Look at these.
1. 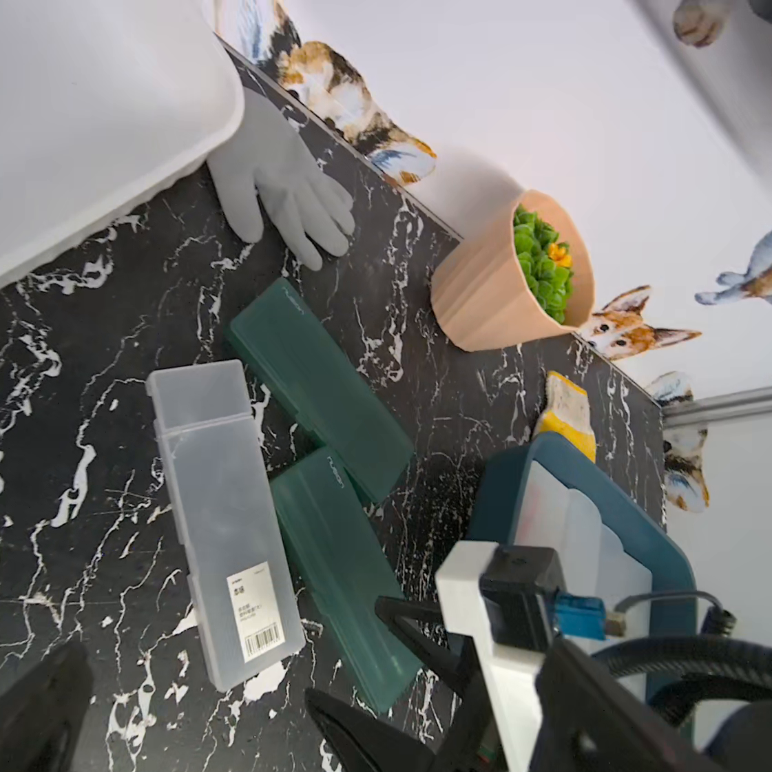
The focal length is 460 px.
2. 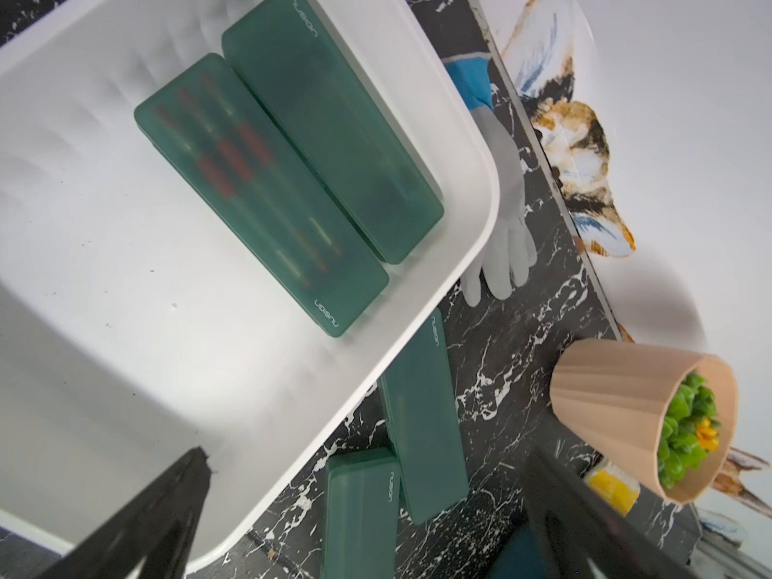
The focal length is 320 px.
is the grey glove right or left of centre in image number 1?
left
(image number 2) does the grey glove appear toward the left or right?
right
